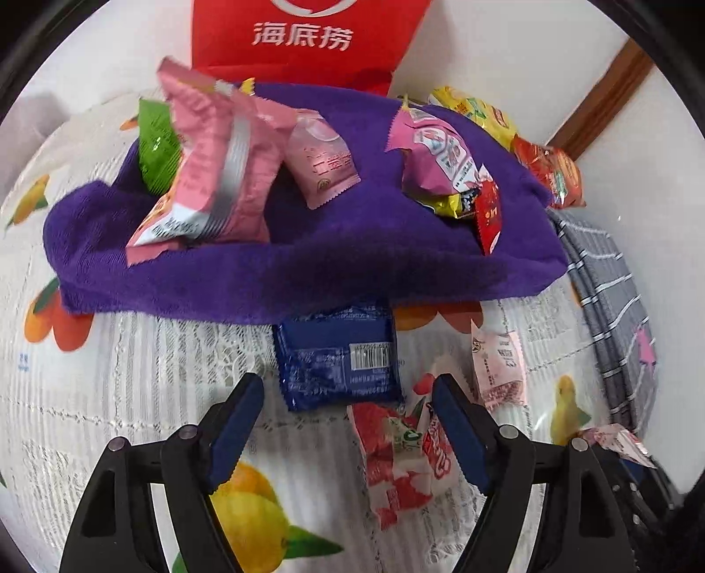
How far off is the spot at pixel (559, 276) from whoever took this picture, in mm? 174 millimeters
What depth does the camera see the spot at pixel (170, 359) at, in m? 0.111 meters
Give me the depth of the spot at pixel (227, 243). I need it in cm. 10.3 centimeters
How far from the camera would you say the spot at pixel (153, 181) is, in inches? 4.8 inches
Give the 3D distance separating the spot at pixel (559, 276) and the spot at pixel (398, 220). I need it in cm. 14.4 centimeters
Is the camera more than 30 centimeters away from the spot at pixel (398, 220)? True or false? false
